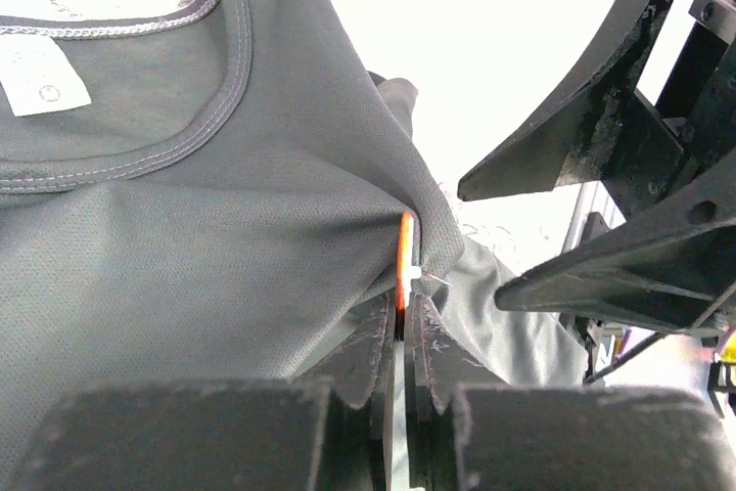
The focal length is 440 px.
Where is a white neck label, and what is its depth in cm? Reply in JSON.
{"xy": [41, 82], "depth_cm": 17.1}
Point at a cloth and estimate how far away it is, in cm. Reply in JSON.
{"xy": [191, 204], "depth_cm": 18.4}
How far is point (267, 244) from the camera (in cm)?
18.3
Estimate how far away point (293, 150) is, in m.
0.20
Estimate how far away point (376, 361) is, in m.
0.09
